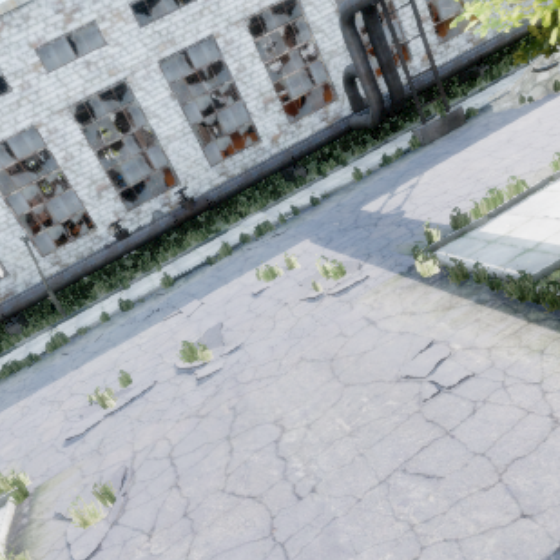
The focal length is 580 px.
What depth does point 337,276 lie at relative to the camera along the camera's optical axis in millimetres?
12814

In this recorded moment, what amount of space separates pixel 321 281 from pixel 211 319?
301cm

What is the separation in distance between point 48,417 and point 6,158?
110ft

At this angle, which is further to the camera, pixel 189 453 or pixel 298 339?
pixel 298 339

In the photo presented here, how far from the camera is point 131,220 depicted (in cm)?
2803

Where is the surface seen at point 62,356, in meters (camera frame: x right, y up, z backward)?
(-6.61, -2.37, -17.45)

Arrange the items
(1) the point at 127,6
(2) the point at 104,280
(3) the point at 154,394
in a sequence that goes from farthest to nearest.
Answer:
(1) the point at 127,6 → (2) the point at 104,280 → (3) the point at 154,394

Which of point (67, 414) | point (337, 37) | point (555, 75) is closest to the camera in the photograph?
point (67, 414)

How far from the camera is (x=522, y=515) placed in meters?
5.25

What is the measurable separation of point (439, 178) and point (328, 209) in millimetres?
3804

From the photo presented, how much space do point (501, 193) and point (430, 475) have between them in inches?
311

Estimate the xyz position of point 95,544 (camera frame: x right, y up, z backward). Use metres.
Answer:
(-2.58, -3.71, -7.76)

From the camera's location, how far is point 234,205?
84.3 feet

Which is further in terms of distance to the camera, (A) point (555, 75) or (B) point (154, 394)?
(A) point (555, 75)

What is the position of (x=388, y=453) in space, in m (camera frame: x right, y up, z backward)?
(1.32, -2.13, -6.86)

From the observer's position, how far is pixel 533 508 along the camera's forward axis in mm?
5271

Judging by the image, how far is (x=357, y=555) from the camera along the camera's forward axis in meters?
5.66

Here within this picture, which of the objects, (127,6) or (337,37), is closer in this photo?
(127,6)

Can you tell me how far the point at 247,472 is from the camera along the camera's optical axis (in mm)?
7809

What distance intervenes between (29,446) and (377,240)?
30.0 feet

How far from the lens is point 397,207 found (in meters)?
15.7

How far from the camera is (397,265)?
12.1 meters

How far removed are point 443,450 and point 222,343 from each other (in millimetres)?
6765
